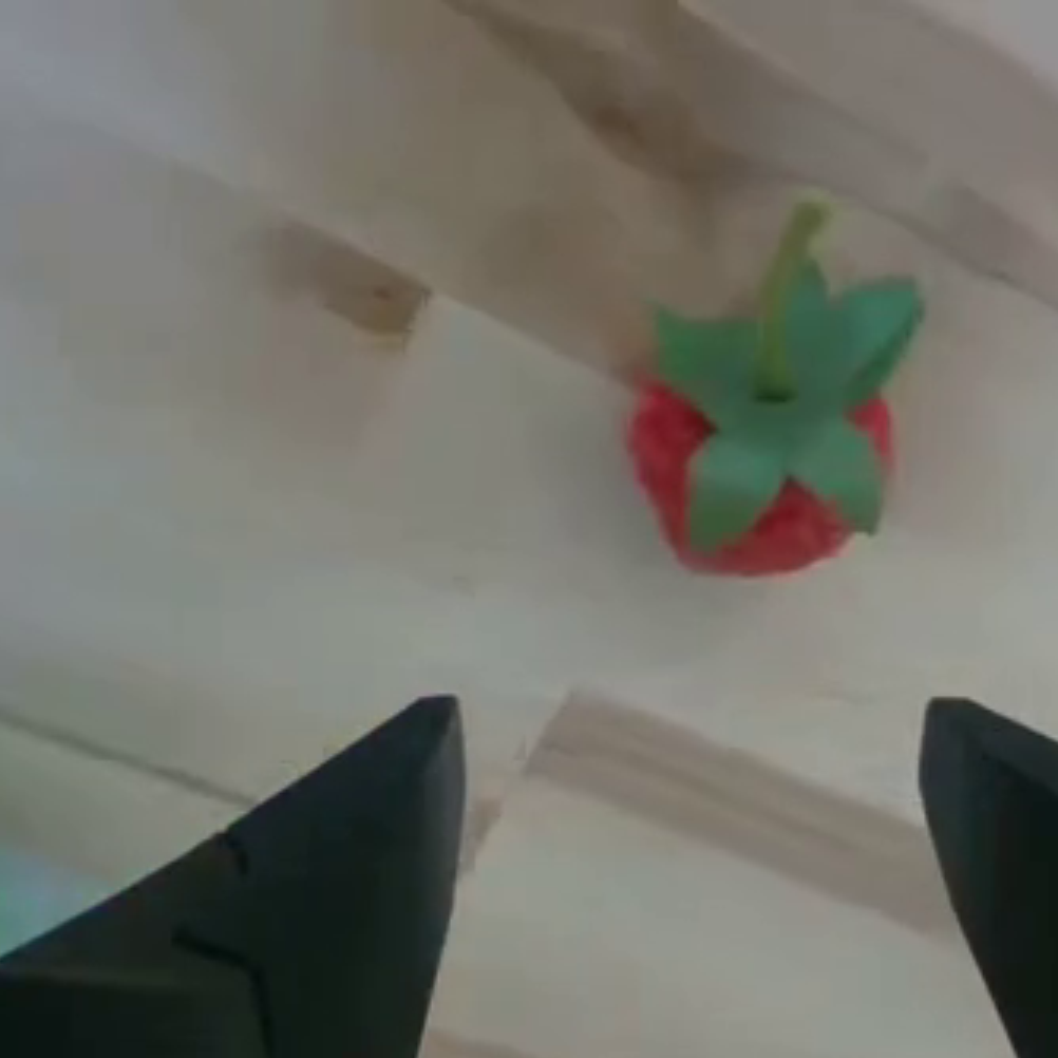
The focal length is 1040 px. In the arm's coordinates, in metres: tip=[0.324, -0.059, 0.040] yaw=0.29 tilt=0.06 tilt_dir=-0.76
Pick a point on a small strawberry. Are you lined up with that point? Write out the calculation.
Small strawberry: at (758, 432)
Where the gripper would land: (686, 563)
Error right in the image ≈ 0.005 m
Error up in the image ≈ 0.028 m
Image right, in the arm's axes = (cos(yaw), sin(yaw)) = (cos(0.29), sin(0.29)) = (0.958, 0.286)
Image up, in the arm's axes = (-sin(yaw), cos(yaw)) = (-0.286, 0.958)
Move = error right * image right + error up * image up = 0.005 * (0.958, 0.286) + 0.028 * (-0.286, 0.958) = (-0.003, 0.028) m
Goal = tip + move = (0.324, -0.059) + (-0.003, 0.028) = (0.321, -0.031) m
Length of the move = sqrt((-0.003)^2 + 0.028^2) = 0.028 m
Lined up (within 0.02 m)? 0.028 >= 0.02, so no
